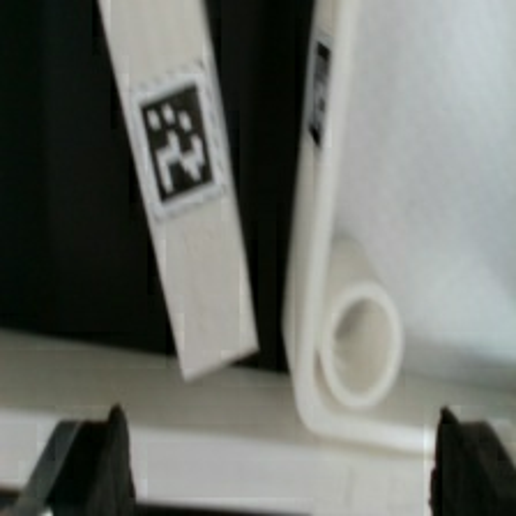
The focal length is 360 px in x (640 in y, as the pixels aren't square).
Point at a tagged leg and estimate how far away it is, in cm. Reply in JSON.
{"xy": [185, 196], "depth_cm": 13.0}
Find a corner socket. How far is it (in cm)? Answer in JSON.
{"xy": [358, 346], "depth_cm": 16.7}
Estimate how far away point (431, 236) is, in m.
0.173
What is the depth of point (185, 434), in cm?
14.9
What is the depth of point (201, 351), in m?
0.145
